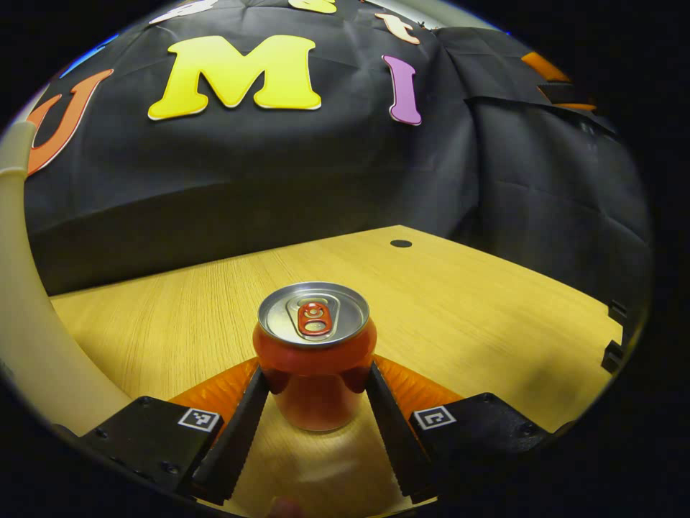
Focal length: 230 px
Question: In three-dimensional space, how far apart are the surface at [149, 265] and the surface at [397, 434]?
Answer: I'd say 49.0 centimetres.

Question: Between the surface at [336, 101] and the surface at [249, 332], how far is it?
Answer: That's roughly 52.2 centimetres.

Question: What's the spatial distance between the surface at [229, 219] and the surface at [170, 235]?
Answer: I'd say 12.2 centimetres.

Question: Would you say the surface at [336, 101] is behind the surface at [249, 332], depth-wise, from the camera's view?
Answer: yes

